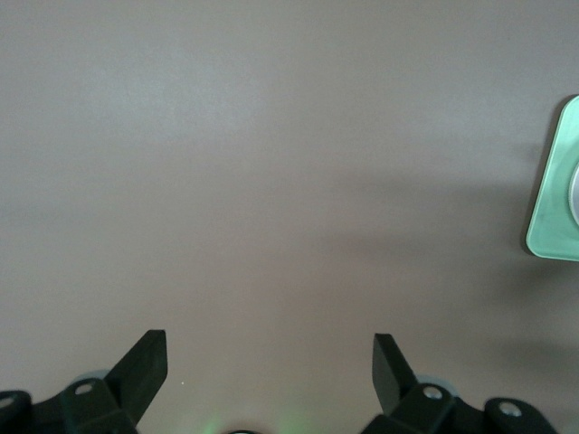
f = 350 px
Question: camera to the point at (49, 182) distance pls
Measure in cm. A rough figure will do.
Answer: 58 cm

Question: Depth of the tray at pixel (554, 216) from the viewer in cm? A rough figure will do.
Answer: 58 cm

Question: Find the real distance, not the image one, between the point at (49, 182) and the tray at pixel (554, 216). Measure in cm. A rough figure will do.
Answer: 84 cm

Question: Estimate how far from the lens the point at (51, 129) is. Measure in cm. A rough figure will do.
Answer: 56 cm

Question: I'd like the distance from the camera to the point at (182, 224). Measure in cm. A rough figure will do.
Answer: 59 cm

